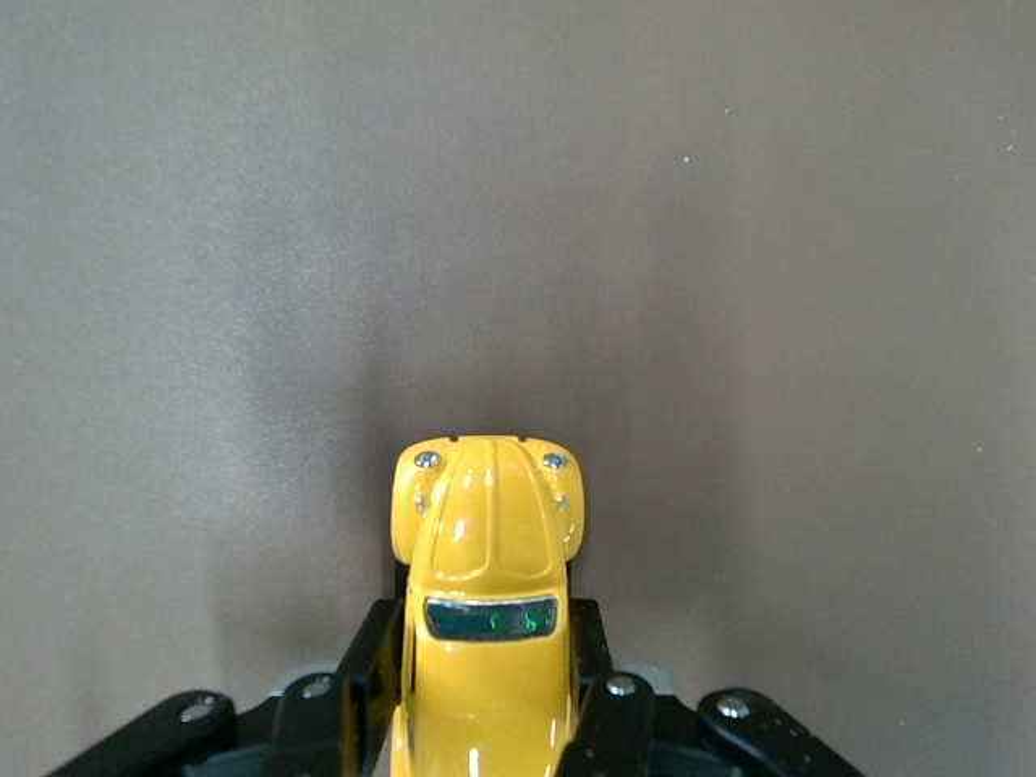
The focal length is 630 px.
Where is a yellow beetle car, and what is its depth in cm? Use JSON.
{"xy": [488, 509], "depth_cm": 14.3}
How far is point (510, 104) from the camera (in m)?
0.165
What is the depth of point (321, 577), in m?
0.162
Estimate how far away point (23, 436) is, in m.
0.148
